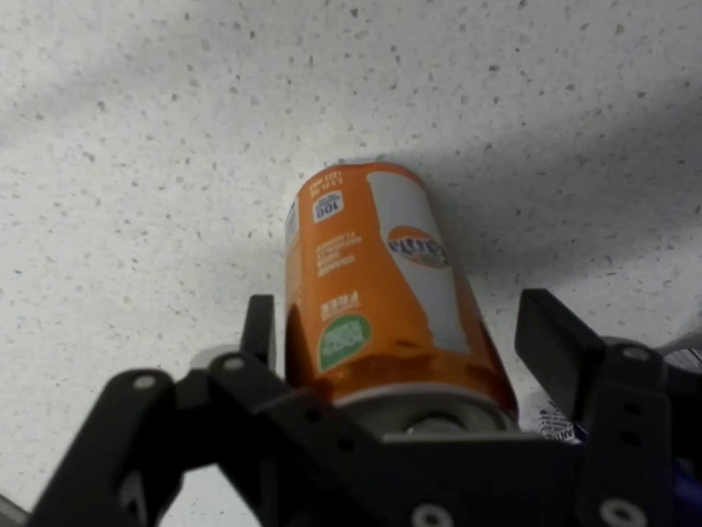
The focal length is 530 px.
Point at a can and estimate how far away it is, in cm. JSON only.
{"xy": [390, 348], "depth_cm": 12.2}
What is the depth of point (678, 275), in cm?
22.7
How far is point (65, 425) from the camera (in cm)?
27.9
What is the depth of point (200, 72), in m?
0.174
